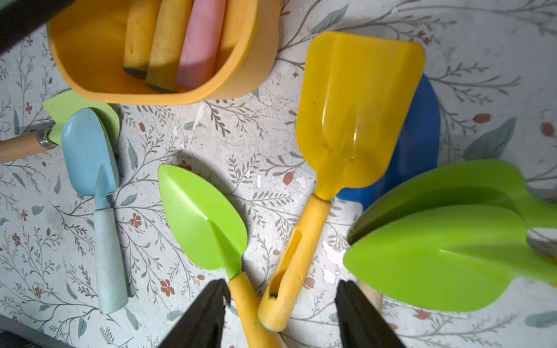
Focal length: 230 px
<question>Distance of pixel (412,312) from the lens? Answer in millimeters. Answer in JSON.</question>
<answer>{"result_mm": 166}</answer>
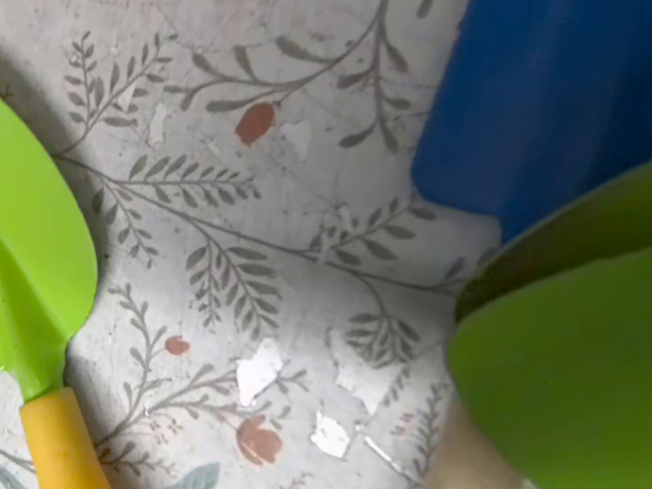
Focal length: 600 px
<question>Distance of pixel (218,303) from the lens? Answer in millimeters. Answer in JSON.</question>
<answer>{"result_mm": 168}</answer>
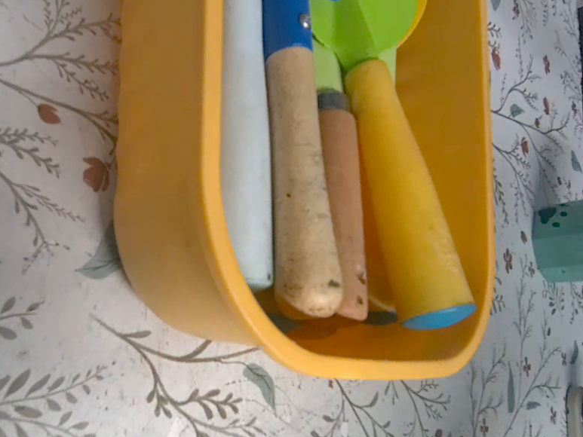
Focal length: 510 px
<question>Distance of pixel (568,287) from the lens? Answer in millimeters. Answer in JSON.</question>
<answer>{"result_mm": 534}</answer>
